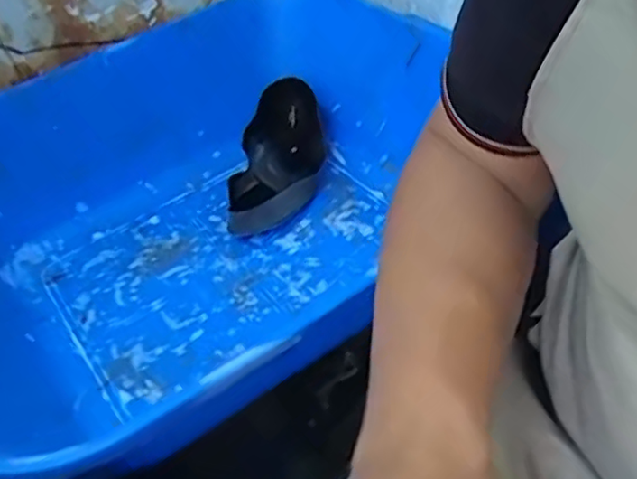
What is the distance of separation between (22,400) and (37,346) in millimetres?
99

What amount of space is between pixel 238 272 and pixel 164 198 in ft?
0.55

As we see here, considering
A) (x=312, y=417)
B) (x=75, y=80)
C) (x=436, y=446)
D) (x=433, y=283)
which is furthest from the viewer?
(x=312, y=417)

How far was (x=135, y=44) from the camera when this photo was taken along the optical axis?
783 millimetres

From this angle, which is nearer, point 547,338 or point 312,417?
point 547,338

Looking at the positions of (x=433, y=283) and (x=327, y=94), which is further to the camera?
(x=327, y=94)

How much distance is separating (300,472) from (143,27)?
2.162 feet

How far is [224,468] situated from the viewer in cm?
93.6

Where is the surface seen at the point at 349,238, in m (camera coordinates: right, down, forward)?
(0.034, -0.001, 0.719)

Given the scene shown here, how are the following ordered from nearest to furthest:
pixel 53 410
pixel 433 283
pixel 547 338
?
pixel 433 283 < pixel 547 338 < pixel 53 410

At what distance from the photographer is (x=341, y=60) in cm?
84.1

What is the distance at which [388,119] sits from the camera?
786 millimetres

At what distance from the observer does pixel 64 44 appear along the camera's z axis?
0.74 m

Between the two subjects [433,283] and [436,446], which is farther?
[433,283]

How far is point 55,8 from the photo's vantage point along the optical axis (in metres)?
0.74

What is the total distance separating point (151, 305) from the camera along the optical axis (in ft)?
2.27

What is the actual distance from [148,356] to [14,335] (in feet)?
0.44

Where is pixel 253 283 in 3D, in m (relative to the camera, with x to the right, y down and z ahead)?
(-0.069, 0.047, 0.698)

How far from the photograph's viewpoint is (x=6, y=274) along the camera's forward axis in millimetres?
720

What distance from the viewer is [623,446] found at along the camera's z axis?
1.044 ft

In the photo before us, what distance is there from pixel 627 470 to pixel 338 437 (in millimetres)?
732

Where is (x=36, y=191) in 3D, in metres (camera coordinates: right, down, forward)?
(-0.321, -0.055, 0.741)

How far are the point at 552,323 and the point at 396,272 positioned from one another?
0.422 ft
